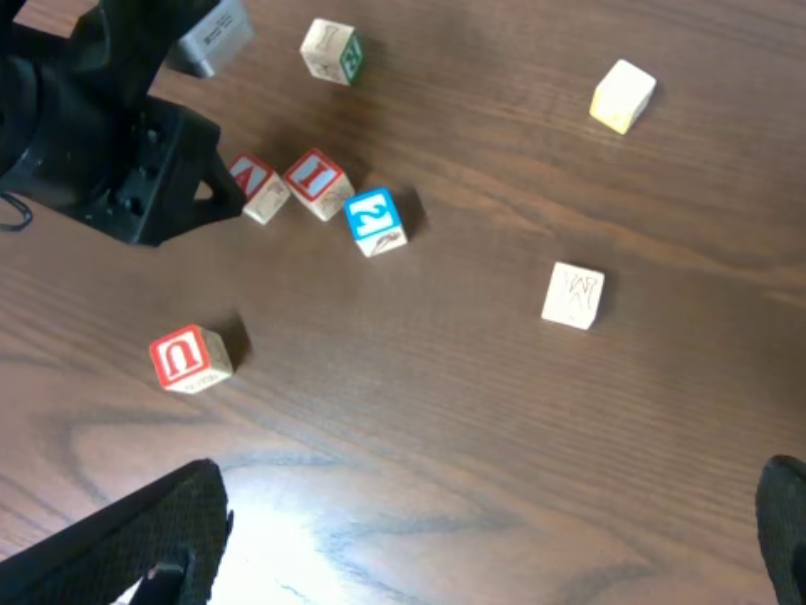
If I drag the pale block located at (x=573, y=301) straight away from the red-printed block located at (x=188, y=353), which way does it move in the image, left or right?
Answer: right
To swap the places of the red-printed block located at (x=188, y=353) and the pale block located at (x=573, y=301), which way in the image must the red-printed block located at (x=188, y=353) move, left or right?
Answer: right
